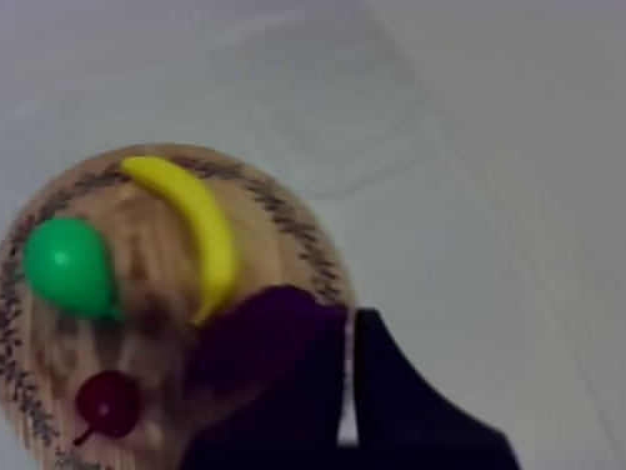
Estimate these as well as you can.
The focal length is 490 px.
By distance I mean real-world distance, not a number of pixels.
the point at [291, 266] to the point at [555, 320] dist - 29.6 centimetres.
camera proximity the point at [517, 141] vs the point at [291, 266] - The point at [291, 266].
sensor-to-point at [554, 396] distance - 44.2 centimetres.
the point at [555, 320] distance to camera - 47.4 centimetres.
the point at [165, 261]–the point at [554, 396] distance - 40.2 centimetres.
more remote of the point at [517, 203] and the point at [244, 390] - The point at [517, 203].
distance camera to the point at [165, 261] - 37.9 centimetres.
